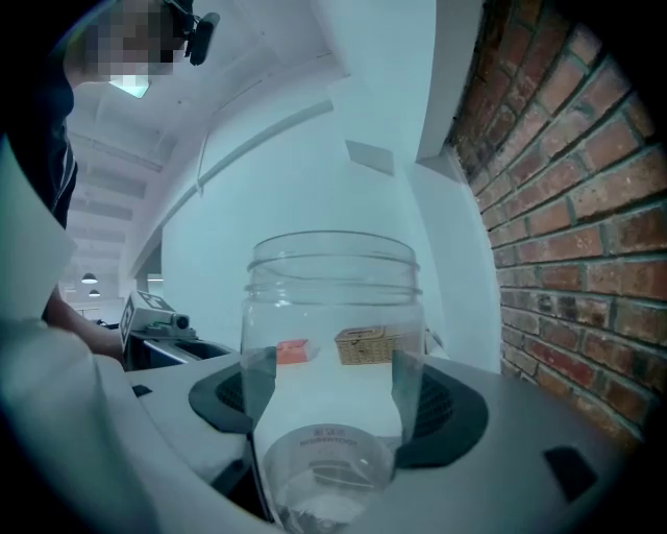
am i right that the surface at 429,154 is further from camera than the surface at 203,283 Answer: No.
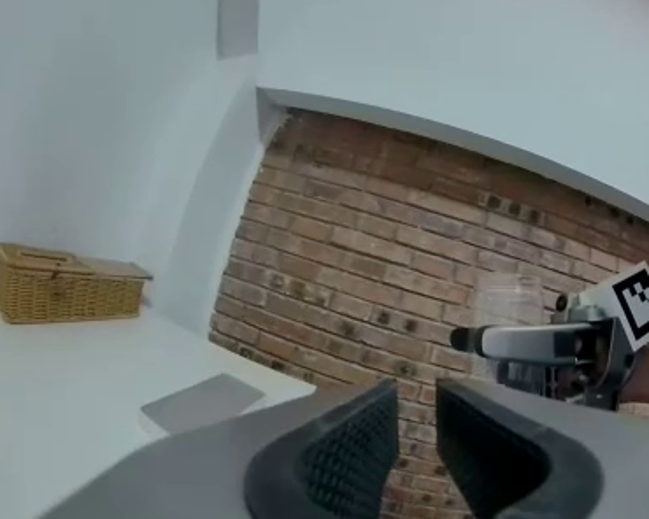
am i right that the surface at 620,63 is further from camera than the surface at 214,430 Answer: Yes.
